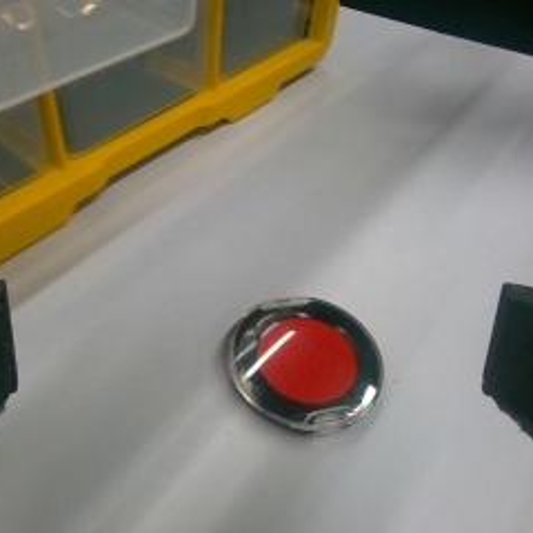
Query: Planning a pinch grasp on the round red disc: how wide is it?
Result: Approx. 3.9 cm.
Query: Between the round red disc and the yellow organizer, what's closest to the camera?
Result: The round red disc.
